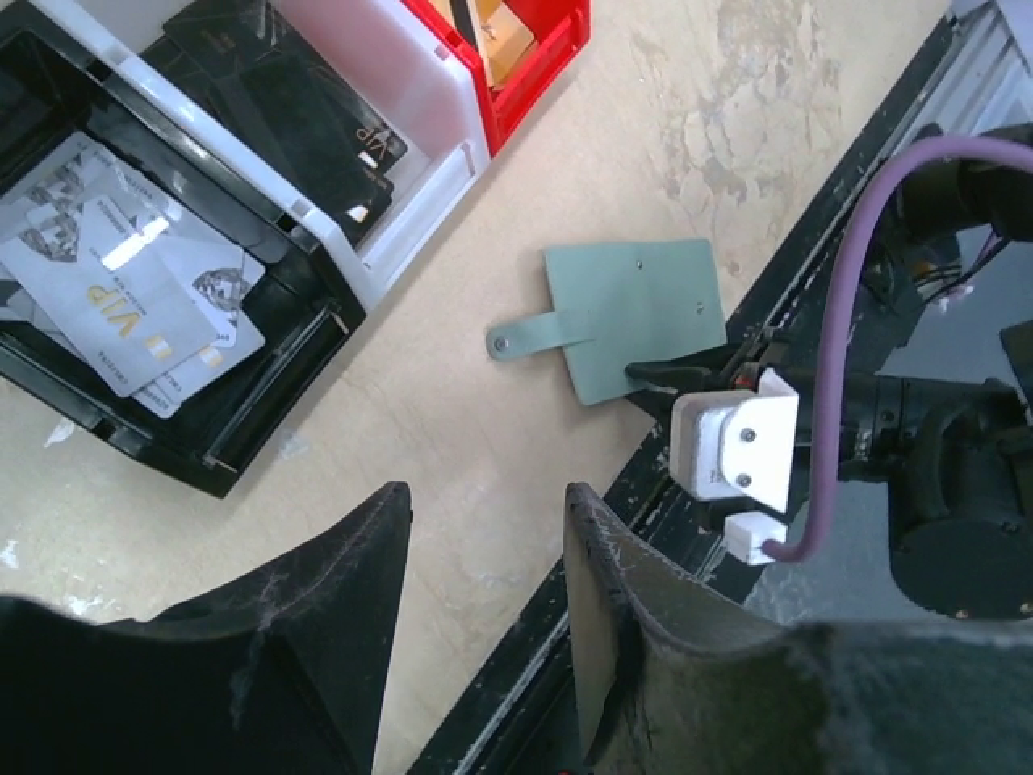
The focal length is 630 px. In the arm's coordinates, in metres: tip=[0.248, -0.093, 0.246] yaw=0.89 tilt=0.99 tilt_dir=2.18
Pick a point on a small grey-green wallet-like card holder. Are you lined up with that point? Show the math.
Small grey-green wallet-like card holder: at (633, 302)
Spot straight below the gripper: (348, 474)
Offset right in the image ~ 0.189 m
Offset up in the image ~ 0.118 m
Image right, in the arm's axes = (cos(yaw), sin(yaw)) = (cos(0.89), sin(0.89)) = (0.629, 0.777)
Image up, in the arm's axes = (-sin(yaw), cos(yaw)) = (-0.777, 0.629)
Move = offset right * image right + offset up * image up = 0.189 * (0.629, 0.777) + 0.118 * (-0.777, 0.629) = (0.027, 0.221) m
Target = tip + move = (0.248, -0.093) + (0.027, 0.221) = (0.275, 0.128) m
Length of the move = sqrt(0.027**2 + 0.221**2) = 0.223 m
Lined up (within 0.02 m)? 0.223 >= 0.02, so no
